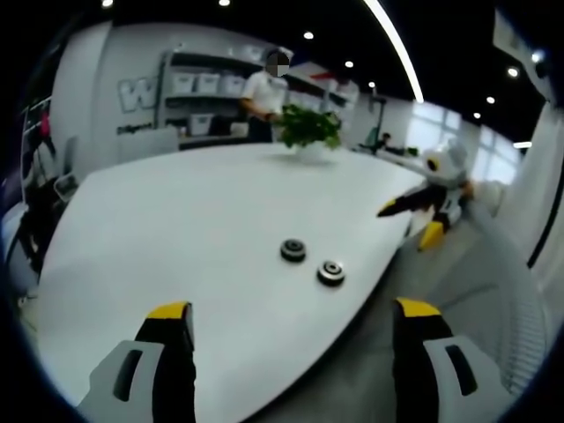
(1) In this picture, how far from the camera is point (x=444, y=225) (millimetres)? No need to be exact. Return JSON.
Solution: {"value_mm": 219}
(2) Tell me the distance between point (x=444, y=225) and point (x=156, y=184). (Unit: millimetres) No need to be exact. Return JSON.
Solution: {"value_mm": 750}
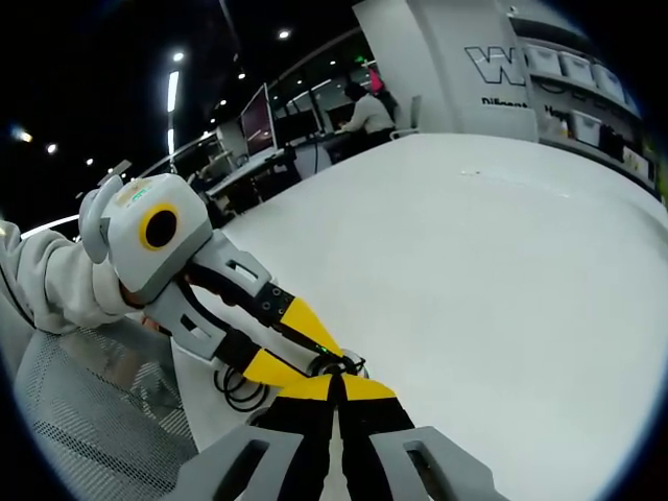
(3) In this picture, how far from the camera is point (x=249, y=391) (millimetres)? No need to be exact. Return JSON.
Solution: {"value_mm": 154}
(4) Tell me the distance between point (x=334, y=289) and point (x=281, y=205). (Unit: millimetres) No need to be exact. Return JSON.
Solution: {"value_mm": 360}
